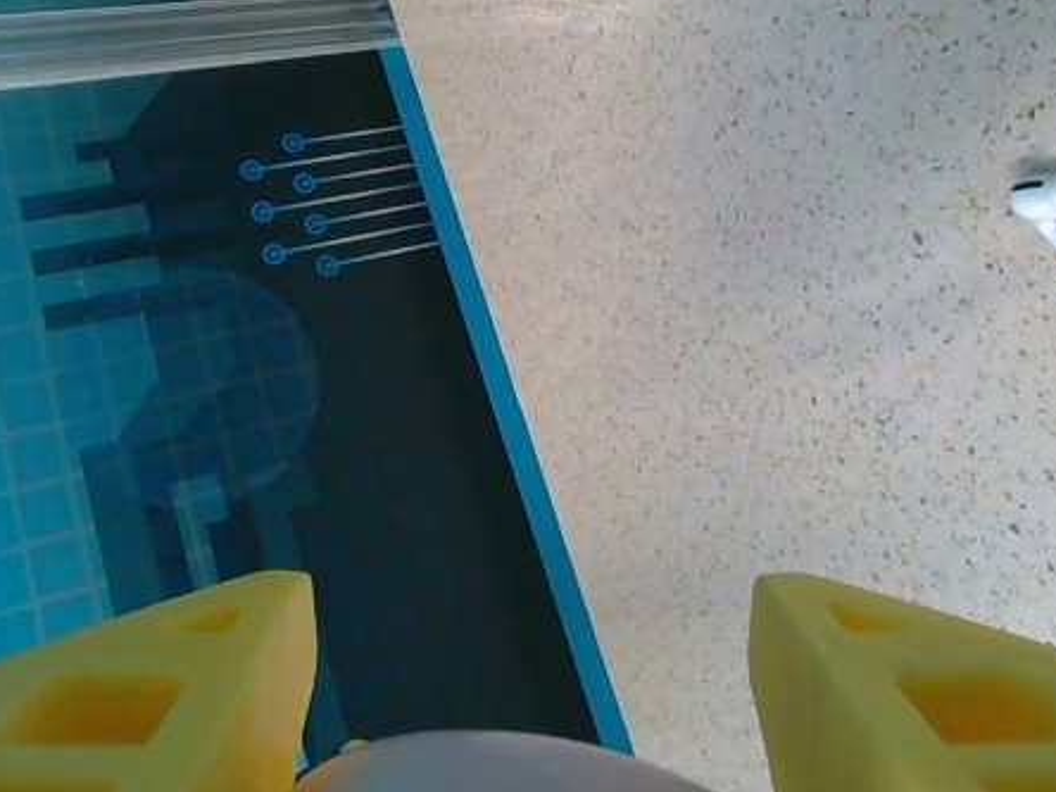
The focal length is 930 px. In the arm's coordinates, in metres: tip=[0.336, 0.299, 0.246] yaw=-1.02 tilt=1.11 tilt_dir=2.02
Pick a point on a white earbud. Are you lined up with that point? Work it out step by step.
White earbud: at (1052, 208)
Spot straight below the gripper: right of the image
Gap right in the image ≈ -0.100 m
Gap up in the image ≈ -0.016 m
Image right, in the arm's axes = (cos(yaw), sin(yaw)) = (cos(-1.02), sin(-1.02)) = (0.523, -0.852)
Image up, in the arm's axes = (-sin(yaw), cos(yaw)) = (0.852, 0.523)
Move = gap right · image right + gap up · image up = -0.100 · (0.523, -0.852) + (-0.016) · (0.852, 0.523) = (-0.066, 0.077) m
Goal = tip + move = (0.336, 0.299) + (-0.066, 0.077) = (0.270, 0.376) m
Distance to move = √((-0.066)² + 0.077²) = 0.101 m
Lined up (within 0.02 m)? 0.101 ≥ 0.02, so no
